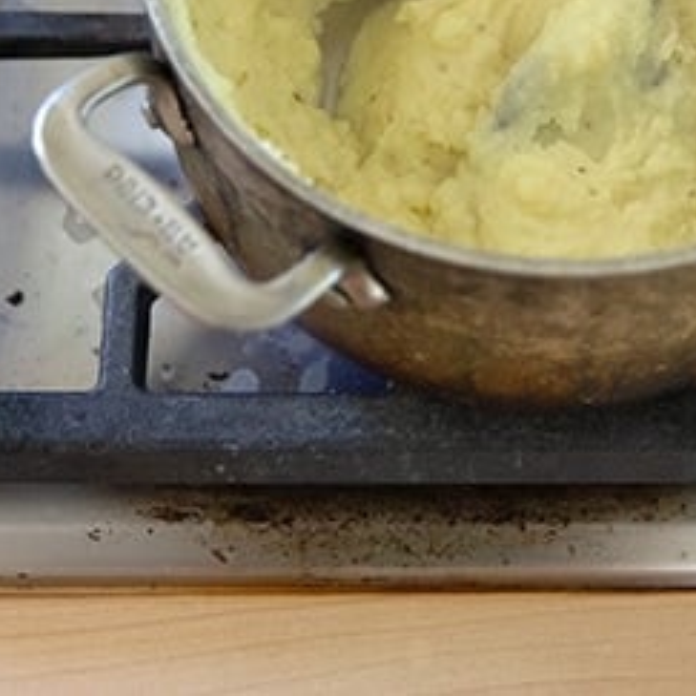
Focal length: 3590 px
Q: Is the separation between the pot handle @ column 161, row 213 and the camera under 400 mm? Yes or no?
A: no
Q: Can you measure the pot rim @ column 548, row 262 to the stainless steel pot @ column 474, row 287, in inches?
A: about 1.0 in
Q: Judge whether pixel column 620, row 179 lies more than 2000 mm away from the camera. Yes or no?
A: no
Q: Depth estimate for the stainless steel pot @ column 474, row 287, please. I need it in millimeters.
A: about 893 mm
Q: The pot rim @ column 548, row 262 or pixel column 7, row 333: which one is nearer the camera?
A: the pot rim @ column 548, row 262
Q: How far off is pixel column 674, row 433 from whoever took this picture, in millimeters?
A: about 992 mm
